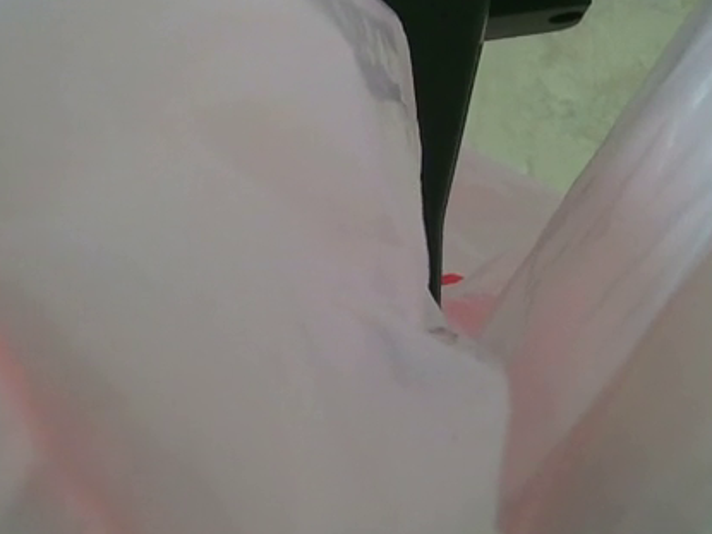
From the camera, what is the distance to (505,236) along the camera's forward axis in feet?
1.490

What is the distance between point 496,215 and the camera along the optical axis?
467 mm

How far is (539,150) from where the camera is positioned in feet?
1.630

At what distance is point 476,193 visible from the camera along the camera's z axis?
0.485 metres

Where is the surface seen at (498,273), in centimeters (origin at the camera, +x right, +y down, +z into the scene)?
(9.3, 0.4, 43.6)

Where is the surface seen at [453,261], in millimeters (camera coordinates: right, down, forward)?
(66, -4, 452)

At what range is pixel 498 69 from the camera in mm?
568

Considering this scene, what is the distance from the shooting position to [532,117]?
1.711ft

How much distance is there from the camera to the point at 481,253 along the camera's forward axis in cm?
45.0

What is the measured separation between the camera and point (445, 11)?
0.099 meters

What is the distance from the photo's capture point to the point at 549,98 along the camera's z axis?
0.530m

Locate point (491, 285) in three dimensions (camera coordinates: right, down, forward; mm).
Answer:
(88, 12, 432)
